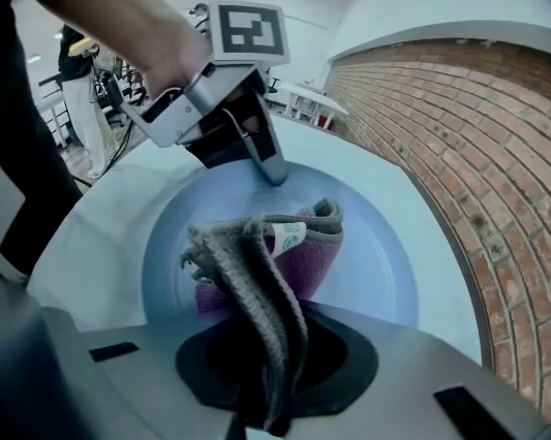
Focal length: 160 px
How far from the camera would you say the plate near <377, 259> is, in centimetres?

16 cm.

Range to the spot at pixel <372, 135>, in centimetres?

84 cm.

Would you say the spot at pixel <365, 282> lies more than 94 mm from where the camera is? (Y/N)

Y

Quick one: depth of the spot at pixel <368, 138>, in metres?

0.88 m or so.

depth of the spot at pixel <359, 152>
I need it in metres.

0.41 m or so.

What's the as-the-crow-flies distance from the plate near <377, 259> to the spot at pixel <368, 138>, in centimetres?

approx 106 cm

